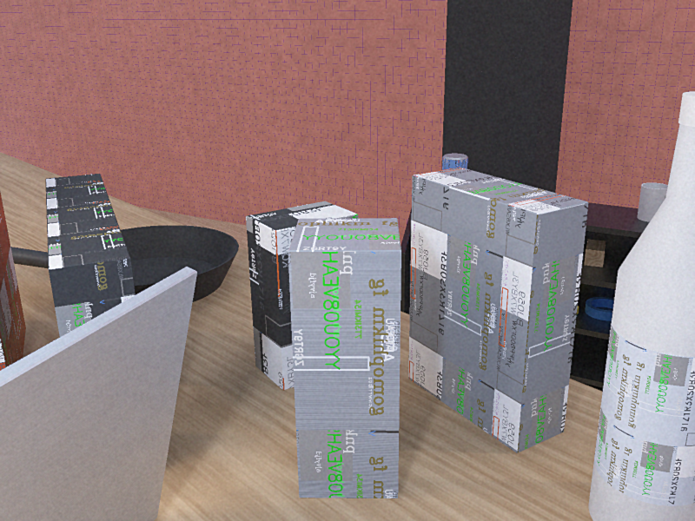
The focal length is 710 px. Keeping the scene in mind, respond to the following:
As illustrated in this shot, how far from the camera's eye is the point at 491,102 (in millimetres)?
2246

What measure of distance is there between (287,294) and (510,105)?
1.717m

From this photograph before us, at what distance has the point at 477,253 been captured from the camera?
1.903 ft

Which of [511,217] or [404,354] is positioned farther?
[404,354]

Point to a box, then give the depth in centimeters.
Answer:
(495, 300), 57.3 centimeters

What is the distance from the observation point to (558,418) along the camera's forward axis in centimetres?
60.5

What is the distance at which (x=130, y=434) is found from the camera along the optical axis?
1.388 ft

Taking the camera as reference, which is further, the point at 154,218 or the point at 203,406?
the point at 154,218

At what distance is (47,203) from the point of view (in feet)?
2.123

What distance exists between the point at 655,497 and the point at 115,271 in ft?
1.308

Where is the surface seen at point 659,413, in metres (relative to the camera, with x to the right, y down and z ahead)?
(0.197, 0.097, 0.447)

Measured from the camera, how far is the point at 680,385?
1.431 feet

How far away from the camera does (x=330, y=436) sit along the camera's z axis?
20.43 inches

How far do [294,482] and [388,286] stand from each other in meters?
0.189

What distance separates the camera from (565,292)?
0.561 metres

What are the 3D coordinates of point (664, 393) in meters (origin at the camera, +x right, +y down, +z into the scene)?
(0.197, 0.083, 0.441)

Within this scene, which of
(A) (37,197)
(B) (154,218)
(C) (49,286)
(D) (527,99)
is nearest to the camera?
(C) (49,286)

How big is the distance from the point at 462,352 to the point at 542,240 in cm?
14.2
